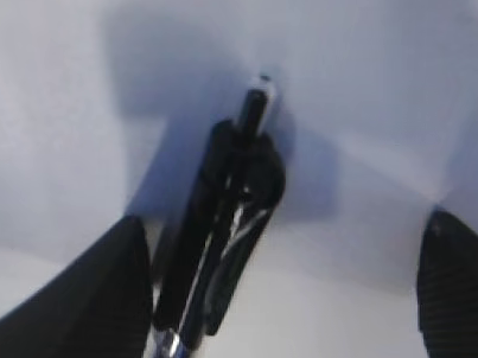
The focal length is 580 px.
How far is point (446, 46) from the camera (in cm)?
10.1
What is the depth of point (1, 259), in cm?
12.5
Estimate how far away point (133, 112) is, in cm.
10.9
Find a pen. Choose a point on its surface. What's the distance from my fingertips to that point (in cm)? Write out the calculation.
Where the fingertips would meet: at (282, 232), depth ≈ 12.1 cm
Pen: at (240, 183), depth ≈ 10.5 cm
Forward = object depth − fingertip depth = 10.5 − 12.1 = -1.6 cm
Right of the fingertips ≈ -0.7 cm
Down from the fingertips ≈ -1.2 cm
Total distance = √(forward² + right² + down²) = √((-1.6)² + (-0.7)² + (-1.2)²) = 2.1 cm
